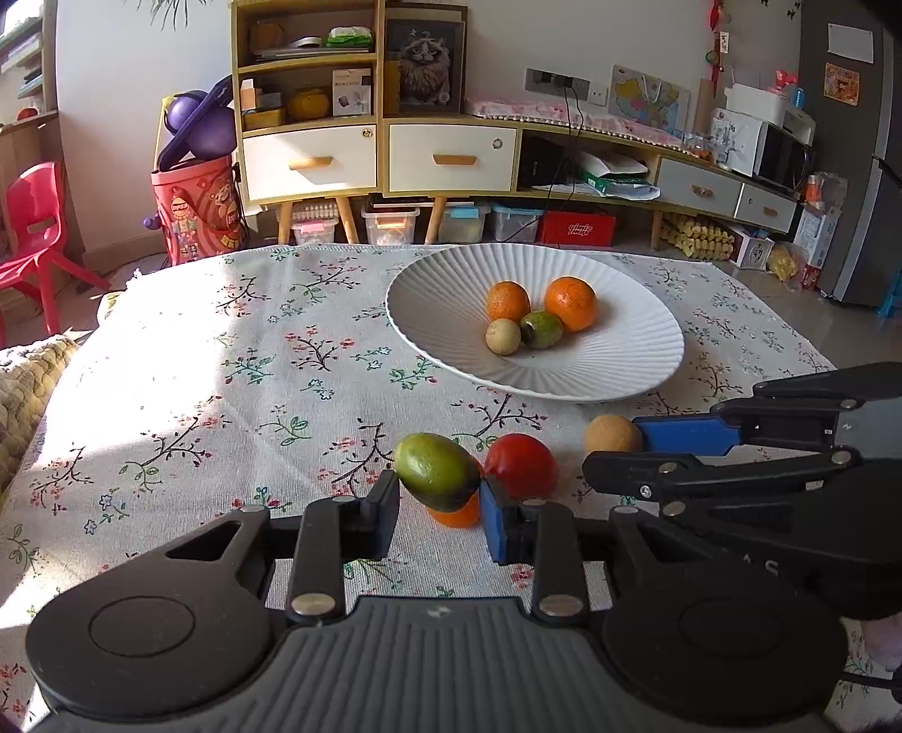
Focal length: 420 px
> Not the length, the width: how wide is the green fruit located at [433, 467]? (in centimeters)
3.3
> nearer the camera? the white ribbed plate or the green fruit located at [433, 467]
green fruit
> Along the viewing direction, how far away is the flowered cloth located at [246, 378]? (in centimeters)
26.6
